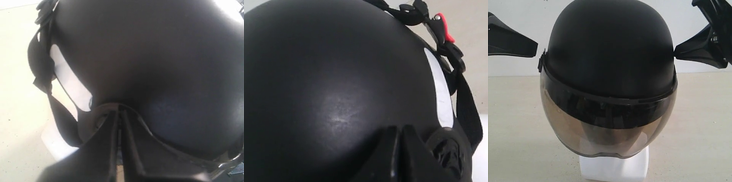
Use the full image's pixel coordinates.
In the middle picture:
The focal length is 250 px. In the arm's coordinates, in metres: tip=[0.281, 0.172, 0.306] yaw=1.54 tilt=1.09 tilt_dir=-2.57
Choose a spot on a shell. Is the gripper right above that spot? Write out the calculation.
Shell: pixel (331, 78)
Going straight down, the gripper lands at: (399, 143)
Offset right in the image ≈ -0.003 m
Offset up in the image ≈ 0.023 m
Image right, in the arm's axes = (cos(yaw), sin(yaw)) = (cos(1.54), sin(1.54)) = (0.031, 1.000)
Image up, in the arm's axes = (-sin(yaw), cos(yaw)) = (-1.000, 0.031)
Move = offset right * image right + offset up * image up = -0.003 * (0.031, 1.000) + 0.023 * (-1.000, 0.031) = (-0.023, -0.002) m
Goal = tip + move = (0.281, 0.172) + (-0.023, -0.002) = (0.258, 0.170) m
Length of the move = sqrt((-0.023)^2 + (-0.002)^2) = 0.023 m
Lined up (within 0.02 m)? 0.023 >= 0.02, so no
